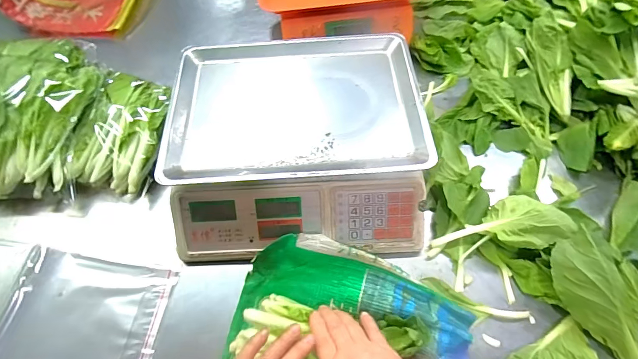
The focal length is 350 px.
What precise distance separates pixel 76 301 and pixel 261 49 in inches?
17.17

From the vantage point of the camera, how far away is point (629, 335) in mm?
387

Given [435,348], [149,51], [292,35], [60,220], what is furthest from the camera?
[149,51]

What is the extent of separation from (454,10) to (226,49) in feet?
1.643

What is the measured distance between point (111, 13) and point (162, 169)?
0.530 meters

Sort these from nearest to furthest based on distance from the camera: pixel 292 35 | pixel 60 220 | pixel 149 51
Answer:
1. pixel 60 220
2. pixel 292 35
3. pixel 149 51

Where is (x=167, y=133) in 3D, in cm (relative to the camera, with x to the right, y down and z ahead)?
(-19.8, -6.0, 45.1)

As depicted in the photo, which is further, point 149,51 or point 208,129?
point 149,51

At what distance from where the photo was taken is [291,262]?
1.438 ft

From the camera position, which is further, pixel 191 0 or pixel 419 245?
pixel 191 0

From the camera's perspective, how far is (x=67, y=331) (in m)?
0.435

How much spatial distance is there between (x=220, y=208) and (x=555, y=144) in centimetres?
53.3

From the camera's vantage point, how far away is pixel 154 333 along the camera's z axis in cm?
43.3

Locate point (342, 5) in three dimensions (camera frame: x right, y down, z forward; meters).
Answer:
(0.041, -0.306, 0.608)

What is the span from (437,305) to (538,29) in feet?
1.536

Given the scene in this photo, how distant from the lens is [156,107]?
1.723ft

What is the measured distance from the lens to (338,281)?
440 mm

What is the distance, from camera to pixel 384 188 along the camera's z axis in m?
0.445

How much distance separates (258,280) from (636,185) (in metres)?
0.553

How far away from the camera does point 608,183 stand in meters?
0.541

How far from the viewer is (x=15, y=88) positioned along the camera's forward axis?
0.484 m

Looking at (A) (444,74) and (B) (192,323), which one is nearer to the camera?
(B) (192,323)

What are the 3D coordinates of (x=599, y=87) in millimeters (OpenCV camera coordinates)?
(405, -133, 500)
